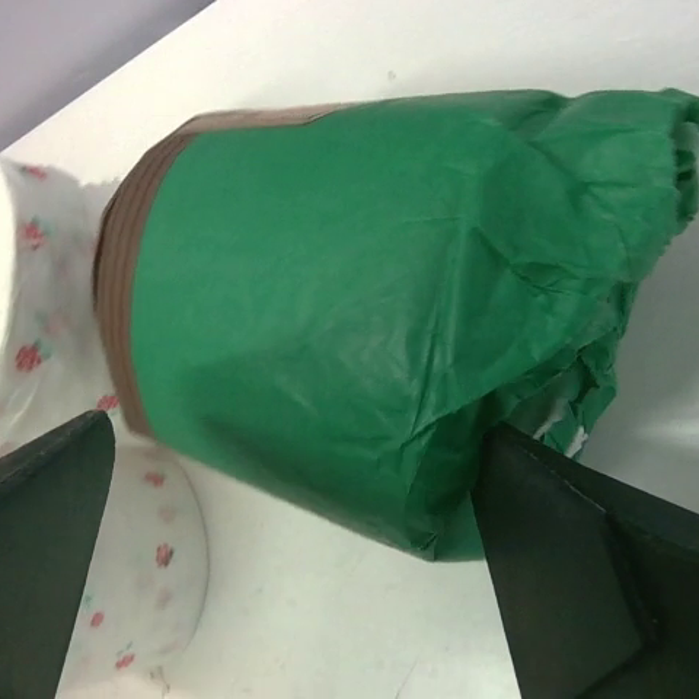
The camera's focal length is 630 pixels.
If I poke the left side of the white roll at (3,372), as seen in the image, does it move closer to the green-wrapped roll at (376,261)? yes
Under the convention that brightness falls off with distance from the lens in a depth image, which object shows up more brightly, the green-wrapped roll at (376,261) or the white roll at (3,372)? the green-wrapped roll
Using a camera frame where z increases straight out from the lens, is the z value of the green-wrapped roll at (376,261) larger than that of the white roll at (3,372)? no
On a mirror-reversed display of this view, which side of the white roll at (3,372) would the green-wrapped roll at (376,261) show up on, left or right? left
